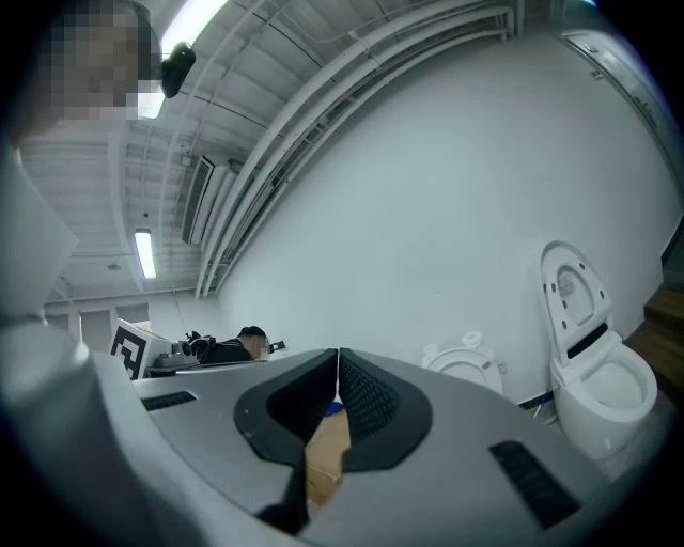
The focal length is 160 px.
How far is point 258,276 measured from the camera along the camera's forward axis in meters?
2.004

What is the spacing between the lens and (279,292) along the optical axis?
1740 mm

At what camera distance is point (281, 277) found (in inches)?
67.17

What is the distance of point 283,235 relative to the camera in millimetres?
1669

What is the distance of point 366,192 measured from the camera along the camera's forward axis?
112.2 cm

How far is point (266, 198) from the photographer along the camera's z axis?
171.3cm

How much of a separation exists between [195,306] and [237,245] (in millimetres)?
2025

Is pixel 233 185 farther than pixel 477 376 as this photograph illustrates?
Yes

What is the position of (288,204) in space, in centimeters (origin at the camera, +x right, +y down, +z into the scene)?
(-58.5, -70.5, 163.0)

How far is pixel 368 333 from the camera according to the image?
1.133 m

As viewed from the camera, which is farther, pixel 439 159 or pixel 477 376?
pixel 439 159

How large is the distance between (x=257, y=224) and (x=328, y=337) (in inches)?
62.22

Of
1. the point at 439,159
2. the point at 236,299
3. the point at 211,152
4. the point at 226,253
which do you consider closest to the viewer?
the point at 439,159

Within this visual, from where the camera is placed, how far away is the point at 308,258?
146.2cm

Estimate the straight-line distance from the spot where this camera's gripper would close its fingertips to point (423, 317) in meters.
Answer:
0.987

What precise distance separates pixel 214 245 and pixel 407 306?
233.0 centimetres

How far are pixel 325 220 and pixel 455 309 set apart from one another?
3.814ft

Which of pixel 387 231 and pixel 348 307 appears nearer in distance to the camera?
pixel 387 231

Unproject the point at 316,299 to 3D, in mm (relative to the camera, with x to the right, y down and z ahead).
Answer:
(-226, 267, 1416)

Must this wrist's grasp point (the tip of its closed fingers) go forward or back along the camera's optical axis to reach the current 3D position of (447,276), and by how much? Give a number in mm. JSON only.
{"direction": "forward", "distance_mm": 733}

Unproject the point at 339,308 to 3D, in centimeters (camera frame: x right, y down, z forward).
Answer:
(-2.3, 31.0, 127.9)

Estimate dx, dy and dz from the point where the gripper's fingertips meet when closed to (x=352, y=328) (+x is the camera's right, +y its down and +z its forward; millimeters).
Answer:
(84, 404, 1103)

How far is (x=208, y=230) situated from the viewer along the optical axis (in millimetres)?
1646

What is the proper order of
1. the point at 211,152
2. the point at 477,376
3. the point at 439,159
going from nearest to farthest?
the point at 477,376, the point at 439,159, the point at 211,152

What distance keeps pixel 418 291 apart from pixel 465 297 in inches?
10.97

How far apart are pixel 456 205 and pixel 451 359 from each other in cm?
82.0

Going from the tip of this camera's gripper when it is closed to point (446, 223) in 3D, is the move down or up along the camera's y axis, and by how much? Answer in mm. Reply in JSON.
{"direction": "up", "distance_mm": 322}
